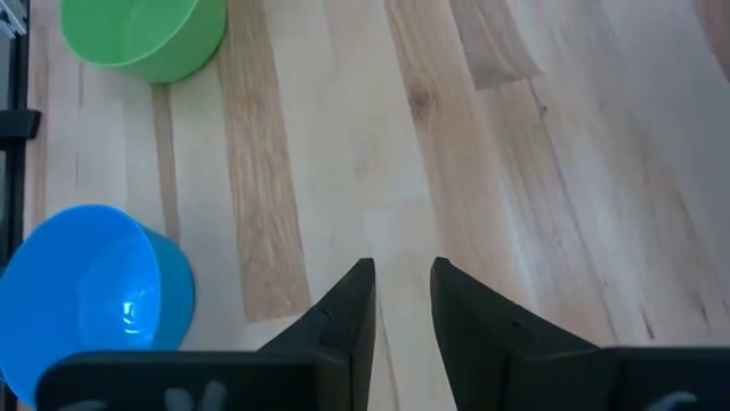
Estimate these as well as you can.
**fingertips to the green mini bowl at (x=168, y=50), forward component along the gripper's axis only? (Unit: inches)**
6.7 in

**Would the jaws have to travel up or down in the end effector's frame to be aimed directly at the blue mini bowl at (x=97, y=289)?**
Down

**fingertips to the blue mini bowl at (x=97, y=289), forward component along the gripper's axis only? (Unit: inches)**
5.1 in

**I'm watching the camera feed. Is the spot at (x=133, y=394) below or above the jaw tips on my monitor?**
Below

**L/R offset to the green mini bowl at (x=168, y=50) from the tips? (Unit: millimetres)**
144 mm left

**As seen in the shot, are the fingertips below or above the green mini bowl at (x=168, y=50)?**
Below

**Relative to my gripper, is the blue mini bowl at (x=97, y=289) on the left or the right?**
Left

